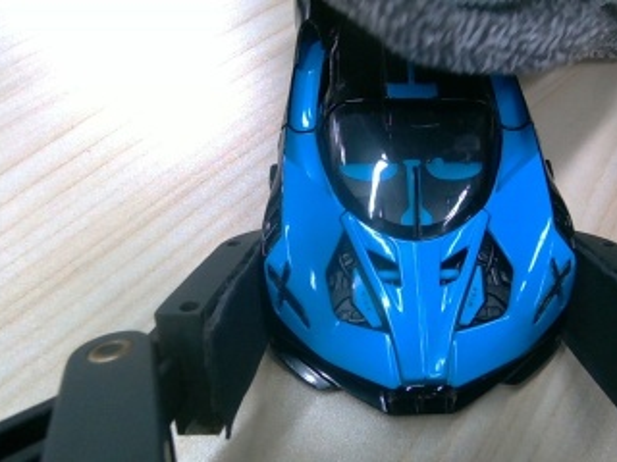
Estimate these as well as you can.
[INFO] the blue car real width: 6.1 centimeters
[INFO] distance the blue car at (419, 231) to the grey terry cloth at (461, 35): 4.8 centimeters
